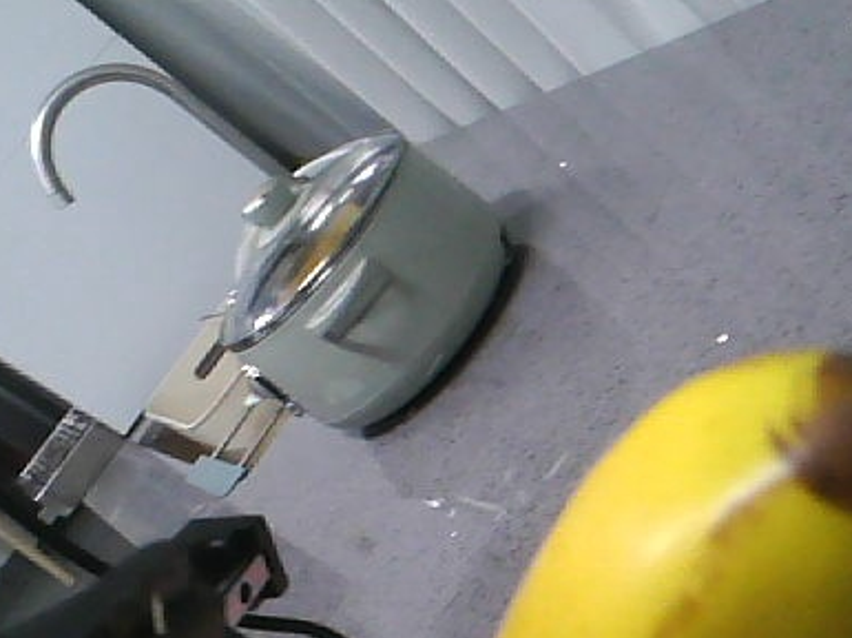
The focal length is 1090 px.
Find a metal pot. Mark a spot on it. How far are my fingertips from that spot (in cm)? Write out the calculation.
Where the fingertips would meet: pixel (563, 610), depth ≈ 11.7 cm
Metal pot: pixel (372, 253), depth ≈ 84.0 cm
Forward = object depth - fingertip depth = 84.0 - 11.7 = 72.3 cm
Right of the fingertips ≈ -12.8 cm
Down from the fingertips ≈ -7.6 cm
Straight-line distance = √(forward² + right² + down²) = √(72.3² + (-12.8)² + (-7.6)²) = 73.8 cm
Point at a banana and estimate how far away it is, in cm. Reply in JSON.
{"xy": [751, 636], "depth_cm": 7.8}
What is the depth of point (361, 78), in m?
1.411
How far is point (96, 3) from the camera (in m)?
1.779
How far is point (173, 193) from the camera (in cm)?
188.4
